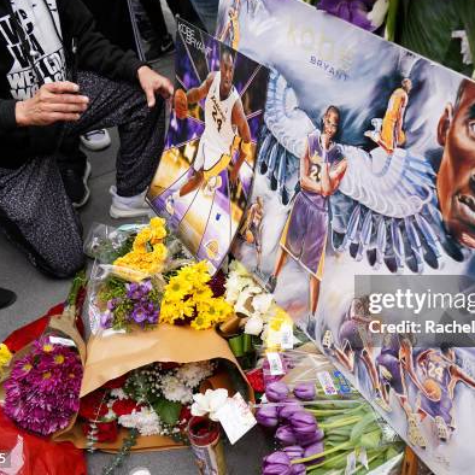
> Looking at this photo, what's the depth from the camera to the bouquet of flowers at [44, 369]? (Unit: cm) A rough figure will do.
Roughly 154 cm
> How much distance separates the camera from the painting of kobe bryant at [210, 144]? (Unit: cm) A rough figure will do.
Roughly 168 cm
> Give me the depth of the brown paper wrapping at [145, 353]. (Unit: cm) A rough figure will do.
Roughly 148 cm
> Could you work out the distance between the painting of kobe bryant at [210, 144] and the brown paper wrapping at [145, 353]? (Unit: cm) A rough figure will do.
Roughly 50 cm
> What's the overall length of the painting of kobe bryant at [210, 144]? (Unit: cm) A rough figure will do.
Roughly 53 cm
